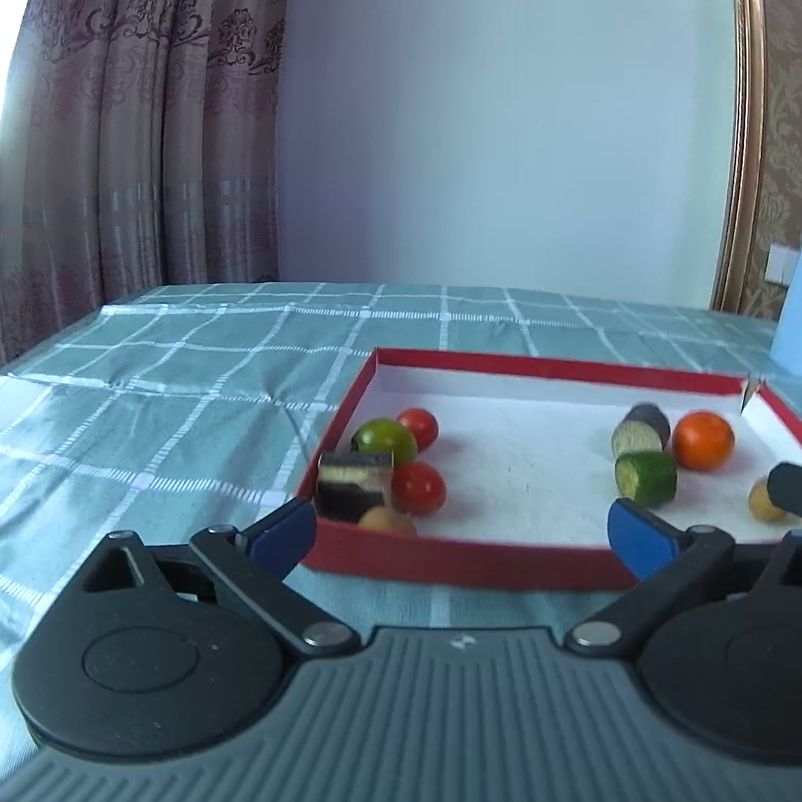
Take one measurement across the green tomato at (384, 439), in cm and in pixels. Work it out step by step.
Physical span ≈ 3.4 cm
Endpoints: (358, 429), (417, 452)
Span in pixels = √((417 − 358)² + (452 − 429)²) = 63 px
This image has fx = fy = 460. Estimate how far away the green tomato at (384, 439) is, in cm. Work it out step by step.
Depth = focal length × physical span ÷ span in pixels = 460 × 3.4 ÷ 63 = 24.8 cm
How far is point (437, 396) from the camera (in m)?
0.343
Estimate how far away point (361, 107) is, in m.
1.055
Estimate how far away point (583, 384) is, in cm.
34.3
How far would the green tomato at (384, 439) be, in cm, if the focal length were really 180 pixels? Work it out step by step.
Depth = focal length × physical span ÷ span in pixels = 180 × 3.4 ÷ 63 = 9.7 cm
